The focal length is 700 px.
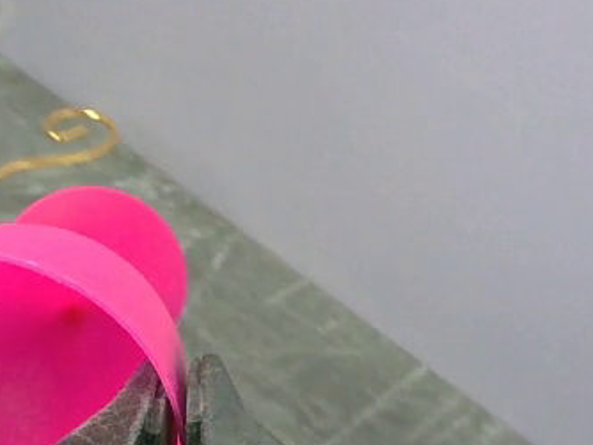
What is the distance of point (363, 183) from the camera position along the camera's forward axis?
637 millimetres

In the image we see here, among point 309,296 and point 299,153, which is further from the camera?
point 309,296

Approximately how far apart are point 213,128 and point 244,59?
9.3 cm

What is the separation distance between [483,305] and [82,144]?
0.453 metres

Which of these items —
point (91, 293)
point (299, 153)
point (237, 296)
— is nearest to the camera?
point (91, 293)

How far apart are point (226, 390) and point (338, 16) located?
18.87 inches

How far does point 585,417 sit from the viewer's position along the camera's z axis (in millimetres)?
650

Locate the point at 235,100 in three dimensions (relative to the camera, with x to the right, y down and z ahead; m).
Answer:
(-0.059, -0.114, 0.662)

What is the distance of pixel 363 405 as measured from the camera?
2.220 feet

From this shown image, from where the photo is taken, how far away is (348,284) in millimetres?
721

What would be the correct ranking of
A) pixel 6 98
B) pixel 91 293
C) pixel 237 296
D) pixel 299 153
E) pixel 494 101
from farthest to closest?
1. pixel 6 98
2. pixel 237 296
3. pixel 299 153
4. pixel 494 101
5. pixel 91 293

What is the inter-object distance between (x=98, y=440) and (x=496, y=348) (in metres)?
0.618

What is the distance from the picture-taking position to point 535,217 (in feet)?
1.847

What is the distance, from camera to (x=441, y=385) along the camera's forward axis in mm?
717

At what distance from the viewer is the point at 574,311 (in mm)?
592

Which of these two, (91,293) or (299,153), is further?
(299,153)

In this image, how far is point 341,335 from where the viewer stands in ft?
2.351

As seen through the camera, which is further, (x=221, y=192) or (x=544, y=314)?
(x=221, y=192)

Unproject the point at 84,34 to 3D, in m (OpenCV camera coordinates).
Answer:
(-0.220, -0.194, 0.716)

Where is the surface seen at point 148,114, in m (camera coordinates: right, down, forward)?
(-0.157, -0.114, 0.736)

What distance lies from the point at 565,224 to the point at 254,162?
0.287m

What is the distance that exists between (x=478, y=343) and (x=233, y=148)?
30.0cm

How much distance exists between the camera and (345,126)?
0.612 m
